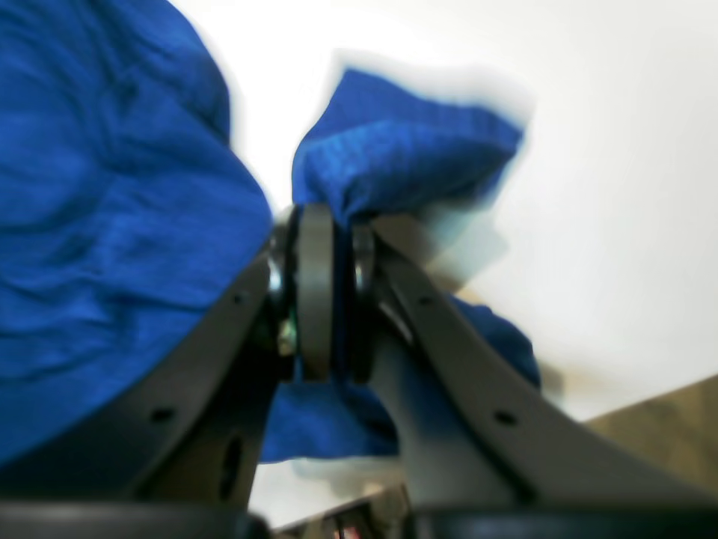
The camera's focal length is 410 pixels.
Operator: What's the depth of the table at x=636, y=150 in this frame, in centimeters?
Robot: Approximately 21.0 cm.
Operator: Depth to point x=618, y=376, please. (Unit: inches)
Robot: Approximately 8.5 in.
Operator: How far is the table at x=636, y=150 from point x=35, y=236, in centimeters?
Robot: Approximately 31.7 cm.
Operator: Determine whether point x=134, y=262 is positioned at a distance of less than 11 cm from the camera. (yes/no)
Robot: No.
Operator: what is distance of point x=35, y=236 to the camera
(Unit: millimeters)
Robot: Approximately 213 mm.
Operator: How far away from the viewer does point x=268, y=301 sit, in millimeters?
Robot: Approximately 87 mm.
